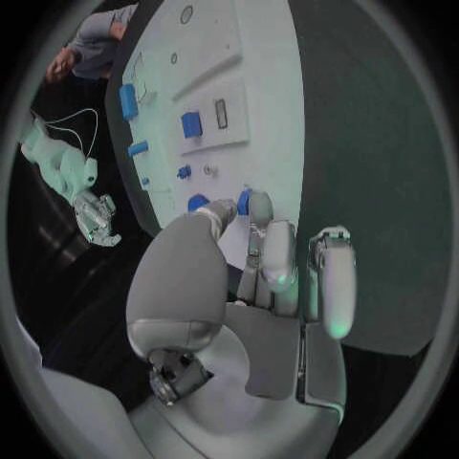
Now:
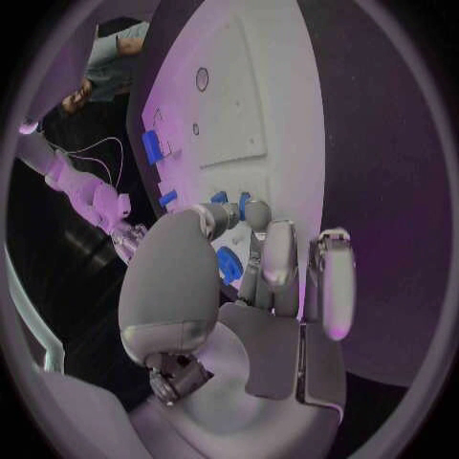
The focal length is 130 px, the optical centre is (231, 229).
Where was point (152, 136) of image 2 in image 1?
[129, 88]
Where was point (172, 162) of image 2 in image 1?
[146, 108]
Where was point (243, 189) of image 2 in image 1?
[216, 99]
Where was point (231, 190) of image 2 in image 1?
[204, 106]
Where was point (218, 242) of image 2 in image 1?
[188, 191]
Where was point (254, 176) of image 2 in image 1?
[229, 81]
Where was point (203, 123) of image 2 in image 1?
[181, 50]
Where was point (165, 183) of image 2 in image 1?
[137, 138]
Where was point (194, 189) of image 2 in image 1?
[165, 128]
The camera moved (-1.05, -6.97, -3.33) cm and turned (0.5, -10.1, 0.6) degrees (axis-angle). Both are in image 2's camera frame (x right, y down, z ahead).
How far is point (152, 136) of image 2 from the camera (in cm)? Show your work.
Same point in image 1: (129, 88)
Lens distortion: too large to triangulate
Depth by eye ≈ 21.9 cm
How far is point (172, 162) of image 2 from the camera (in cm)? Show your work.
Same point in image 1: (146, 108)
Lens distortion: too large to triangulate
Depth by eye ≈ 23.1 cm
